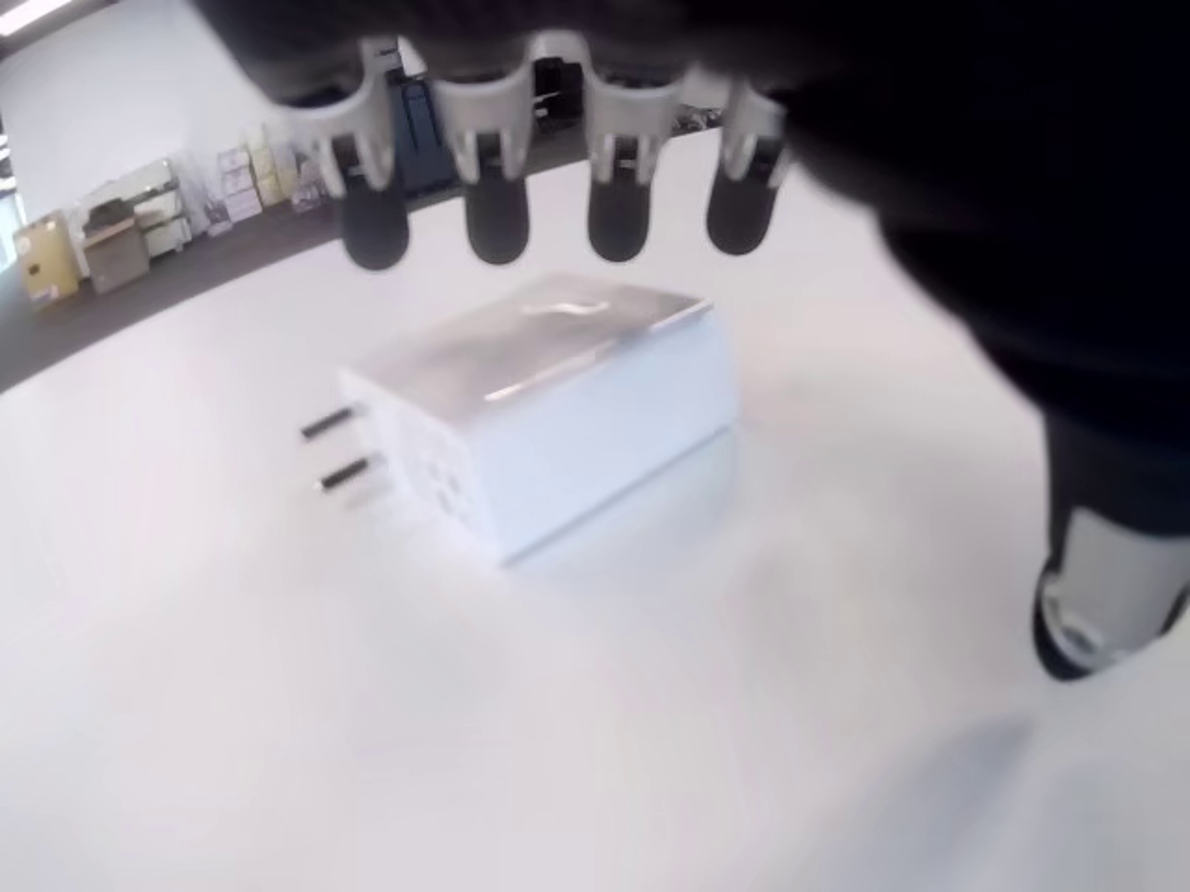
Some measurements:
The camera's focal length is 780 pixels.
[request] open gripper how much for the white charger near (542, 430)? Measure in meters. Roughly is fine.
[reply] 0.07
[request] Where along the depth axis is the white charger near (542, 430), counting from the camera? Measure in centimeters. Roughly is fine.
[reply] 13
